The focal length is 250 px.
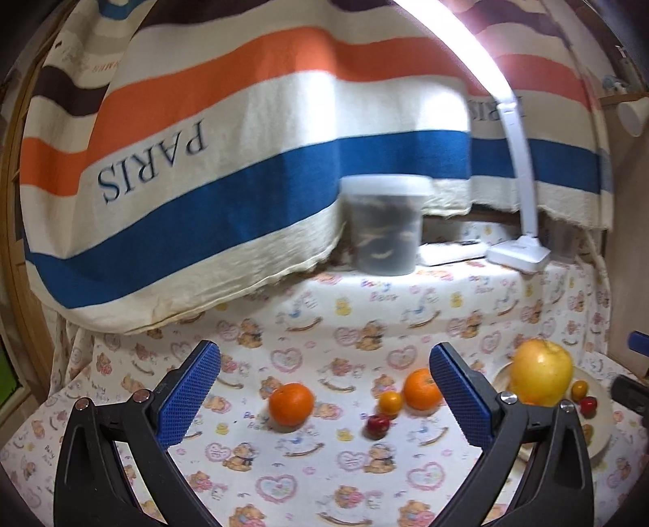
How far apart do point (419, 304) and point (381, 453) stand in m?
0.161

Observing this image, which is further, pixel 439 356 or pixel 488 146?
pixel 488 146

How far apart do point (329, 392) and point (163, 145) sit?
0.320 metres

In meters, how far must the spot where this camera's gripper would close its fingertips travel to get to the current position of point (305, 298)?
0.122

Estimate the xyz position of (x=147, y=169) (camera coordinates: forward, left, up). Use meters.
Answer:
(0.182, 0.170, 0.098)

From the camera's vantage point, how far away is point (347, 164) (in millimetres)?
282

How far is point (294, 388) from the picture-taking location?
0.239 metres

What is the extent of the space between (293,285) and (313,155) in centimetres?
12.9

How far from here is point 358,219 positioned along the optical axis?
262 mm

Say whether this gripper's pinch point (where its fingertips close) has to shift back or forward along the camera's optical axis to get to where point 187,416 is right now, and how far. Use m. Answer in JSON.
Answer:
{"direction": "back", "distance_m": 0.060}

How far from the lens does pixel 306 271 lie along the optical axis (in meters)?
0.239

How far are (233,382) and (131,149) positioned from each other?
280mm

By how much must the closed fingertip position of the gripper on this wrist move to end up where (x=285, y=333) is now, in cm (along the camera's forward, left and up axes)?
(13.0, 4.0, -3.2)

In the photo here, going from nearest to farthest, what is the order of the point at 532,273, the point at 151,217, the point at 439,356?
the point at 439,356, the point at 151,217, the point at 532,273

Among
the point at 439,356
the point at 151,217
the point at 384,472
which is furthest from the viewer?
the point at 151,217

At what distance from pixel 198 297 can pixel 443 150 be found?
1.039 ft

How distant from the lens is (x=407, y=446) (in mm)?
191

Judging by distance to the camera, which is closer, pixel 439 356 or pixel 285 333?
pixel 439 356

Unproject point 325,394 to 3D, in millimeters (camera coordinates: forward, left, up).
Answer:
(266, -3, -145)

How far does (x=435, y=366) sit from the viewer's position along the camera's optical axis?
0.100 meters

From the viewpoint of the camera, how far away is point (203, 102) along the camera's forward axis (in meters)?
0.178

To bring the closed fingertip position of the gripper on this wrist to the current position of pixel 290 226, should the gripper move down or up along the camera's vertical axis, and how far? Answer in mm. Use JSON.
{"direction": "up", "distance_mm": 74}

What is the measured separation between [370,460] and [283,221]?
0.774 ft

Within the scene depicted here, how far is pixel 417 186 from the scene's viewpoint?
231 millimetres

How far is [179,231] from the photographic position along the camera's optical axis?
0.198m

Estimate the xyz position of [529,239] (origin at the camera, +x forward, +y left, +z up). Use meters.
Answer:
(0.302, -0.338, 0.051)
